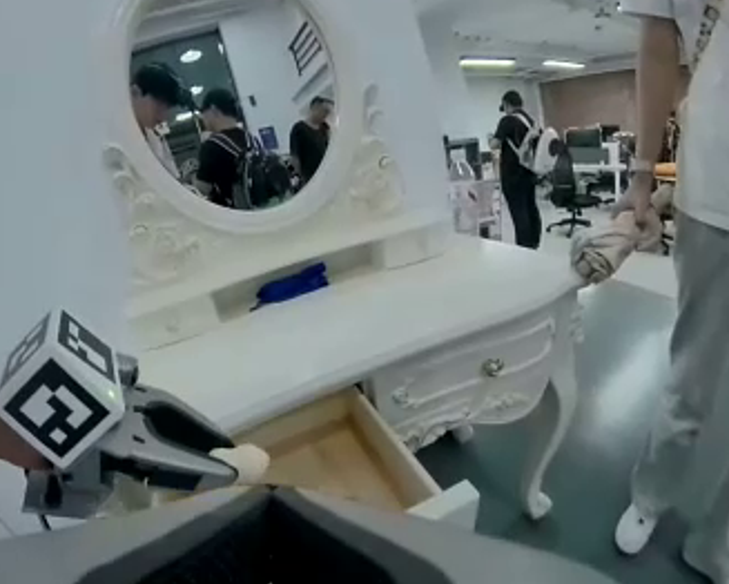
Guess how far the surface at x=21, y=212 is from the lens. Roughly is fine. Say it as you would aloud.
Answer:
Four hundred eighty millimetres
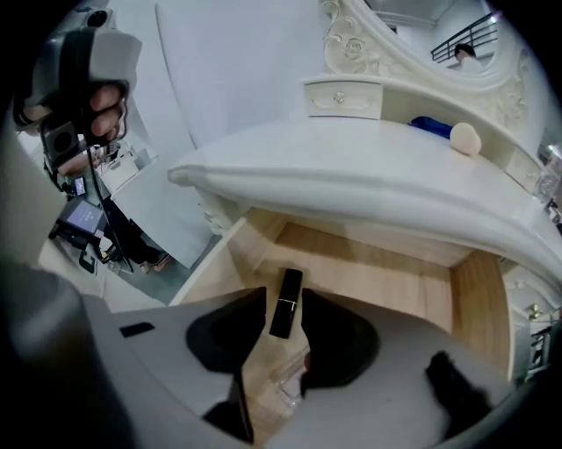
Guess how far the open drawer at x=394, y=281 is from the lens. Roughly is fine. Say it as you would aloud.
Answer:
One hundred thirty-three millimetres
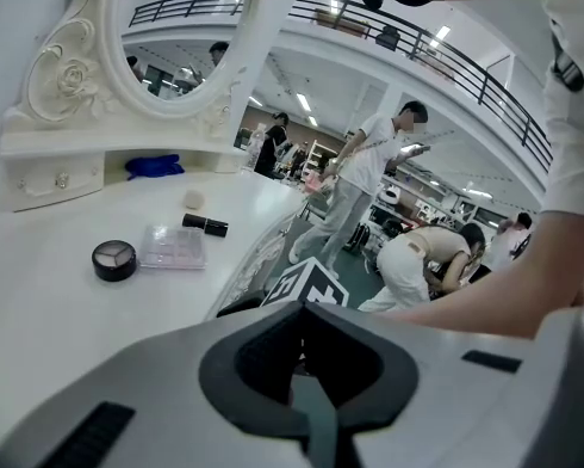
Guess how far the surface at x=159, y=139 is from the lens. Roughly is fine. Say it as you would aloud.
Answer:
Three hundred forty-four millimetres
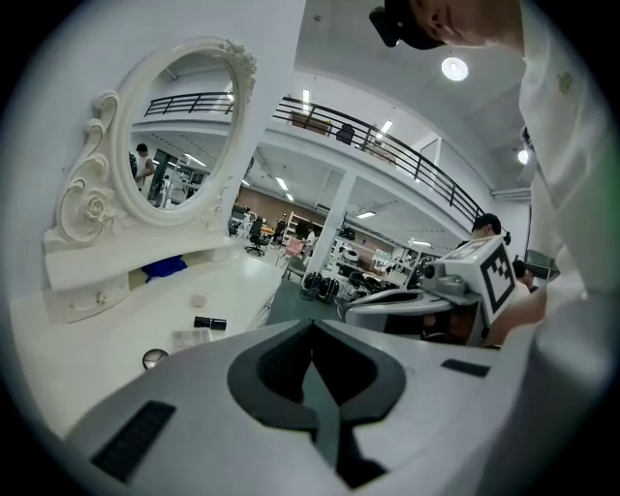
Guess how far the surface at x=234, y=318 is from the lens. Roughly is fine. Say it as you would aloud.
Answer:
Three hundred forty-four millimetres
